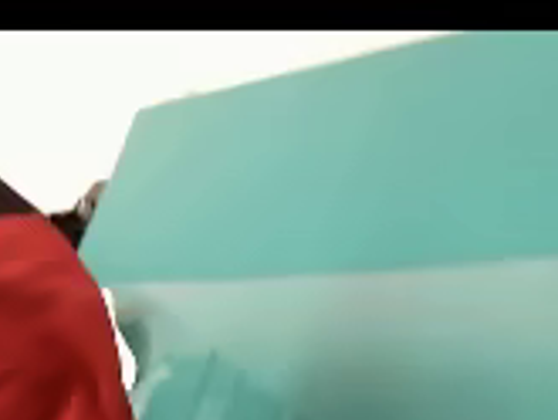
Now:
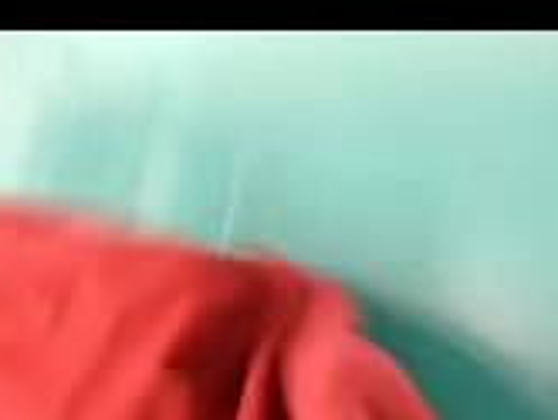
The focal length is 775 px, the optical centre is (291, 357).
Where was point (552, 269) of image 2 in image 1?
out of view
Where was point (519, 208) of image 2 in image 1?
out of view
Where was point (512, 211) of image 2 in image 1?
out of view
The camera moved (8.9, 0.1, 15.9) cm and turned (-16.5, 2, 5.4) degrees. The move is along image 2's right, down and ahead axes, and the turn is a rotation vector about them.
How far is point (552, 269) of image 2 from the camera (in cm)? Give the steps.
In image 1: out of view, so can't triangulate
Estimated depth ≈ 40.6 cm
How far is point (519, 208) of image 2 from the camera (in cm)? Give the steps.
In image 1: out of view, so can't triangulate
Estimated depth ≈ 42.1 cm
